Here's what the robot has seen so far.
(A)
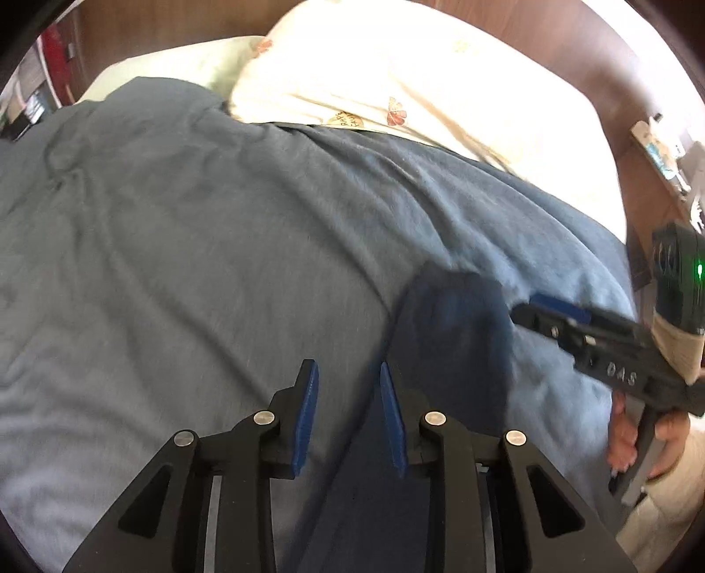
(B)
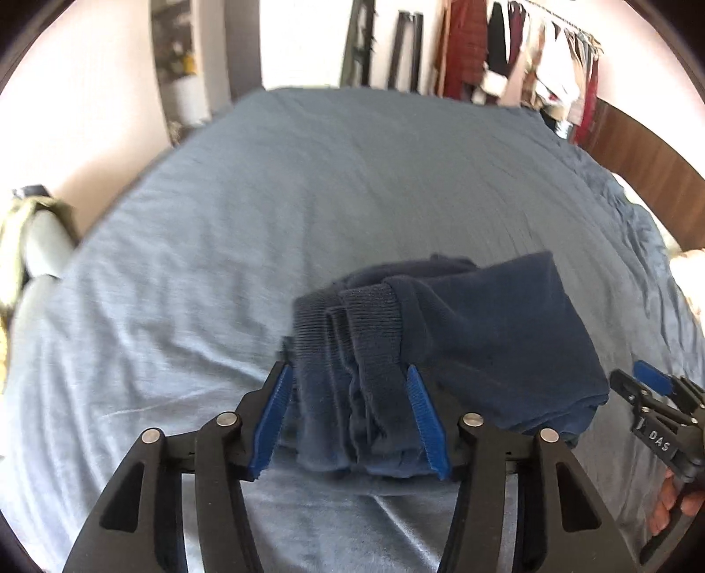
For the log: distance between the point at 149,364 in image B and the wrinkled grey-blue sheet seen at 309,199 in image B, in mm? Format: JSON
{"estimate_mm": 290}
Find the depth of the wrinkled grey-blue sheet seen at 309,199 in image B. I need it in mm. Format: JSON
{"estimate_mm": 361}
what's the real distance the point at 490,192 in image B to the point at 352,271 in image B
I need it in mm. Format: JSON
{"estimate_mm": 344}
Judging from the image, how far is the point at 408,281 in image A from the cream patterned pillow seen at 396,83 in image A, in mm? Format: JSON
{"estimate_mm": 252}
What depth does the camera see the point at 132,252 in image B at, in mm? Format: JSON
{"estimate_mm": 286}
